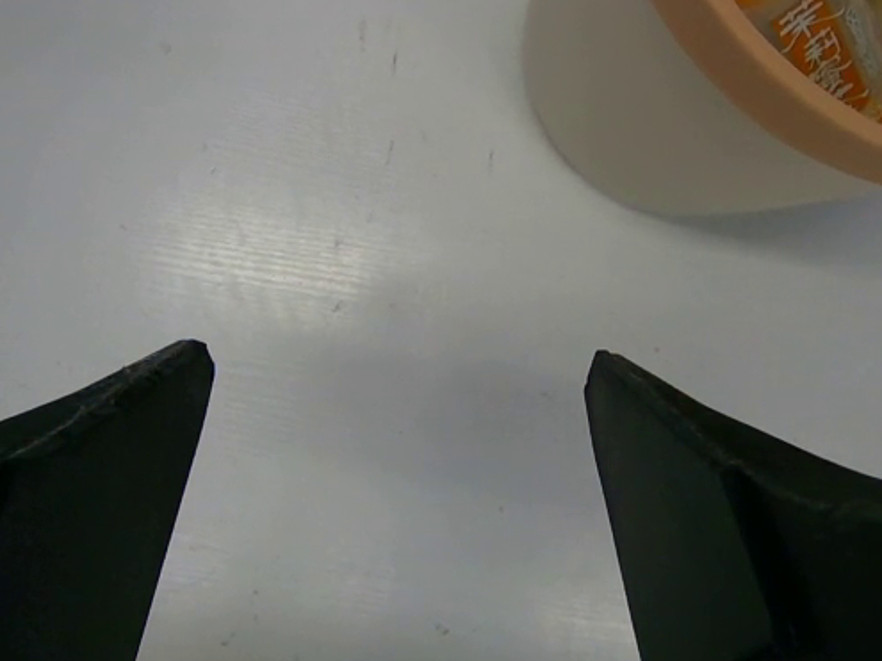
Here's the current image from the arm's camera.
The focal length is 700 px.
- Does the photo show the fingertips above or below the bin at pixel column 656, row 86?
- below
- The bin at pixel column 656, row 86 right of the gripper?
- yes
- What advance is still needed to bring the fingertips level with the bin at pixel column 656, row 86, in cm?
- 13.5 cm
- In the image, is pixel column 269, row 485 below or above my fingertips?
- below
